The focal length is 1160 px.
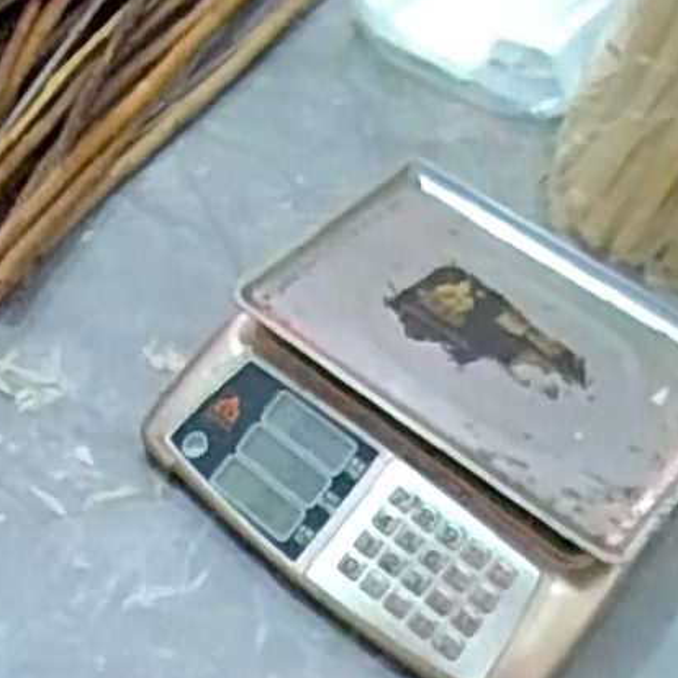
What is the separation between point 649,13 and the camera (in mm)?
1033

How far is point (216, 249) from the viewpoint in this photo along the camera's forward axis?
40.34 inches

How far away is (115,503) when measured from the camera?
85.4 centimetres

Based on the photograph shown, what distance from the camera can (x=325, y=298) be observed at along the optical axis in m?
0.90

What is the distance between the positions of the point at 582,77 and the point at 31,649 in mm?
769

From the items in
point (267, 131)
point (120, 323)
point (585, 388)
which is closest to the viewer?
point (585, 388)

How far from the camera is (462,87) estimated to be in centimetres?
126.6

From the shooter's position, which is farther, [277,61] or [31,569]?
[277,61]

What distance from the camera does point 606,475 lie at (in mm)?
815

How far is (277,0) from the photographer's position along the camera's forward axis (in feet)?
4.40

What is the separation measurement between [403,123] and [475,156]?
8.6 centimetres

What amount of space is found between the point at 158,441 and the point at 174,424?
1.8 centimetres

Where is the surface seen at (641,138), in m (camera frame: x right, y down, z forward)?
(0.254, -0.169, 0.996)

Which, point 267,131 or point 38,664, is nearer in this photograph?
point 38,664

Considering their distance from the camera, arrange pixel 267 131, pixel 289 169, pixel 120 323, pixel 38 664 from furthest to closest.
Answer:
pixel 267 131 → pixel 289 169 → pixel 120 323 → pixel 38 664

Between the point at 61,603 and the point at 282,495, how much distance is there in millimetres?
173

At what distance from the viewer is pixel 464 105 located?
1247mm

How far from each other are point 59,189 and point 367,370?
33.9 cm

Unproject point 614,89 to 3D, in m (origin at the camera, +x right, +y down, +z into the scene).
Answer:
(0.243, -0.221, 1.045)

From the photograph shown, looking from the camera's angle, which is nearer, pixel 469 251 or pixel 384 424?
pixel 384 424

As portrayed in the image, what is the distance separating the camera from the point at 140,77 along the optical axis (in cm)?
114.9

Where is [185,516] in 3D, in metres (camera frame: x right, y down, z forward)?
(-0.113, 0.131, 0.846)

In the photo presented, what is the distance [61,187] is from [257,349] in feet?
0.87
